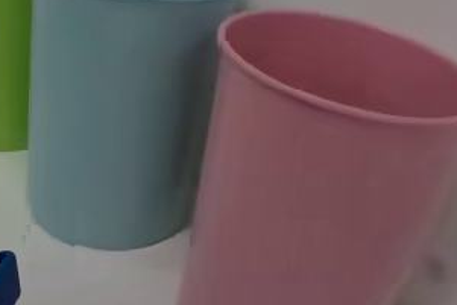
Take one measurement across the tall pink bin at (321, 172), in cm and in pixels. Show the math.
Real size ~ 14.1 cm
Edge pixels: (199, 195), (427, 230)
Apparent size = sqrt((427 - 199)**2 + (230 - 195)**2) = 231 px
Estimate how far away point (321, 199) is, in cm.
31.8
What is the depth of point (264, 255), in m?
0.344
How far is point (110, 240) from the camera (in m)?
0.482
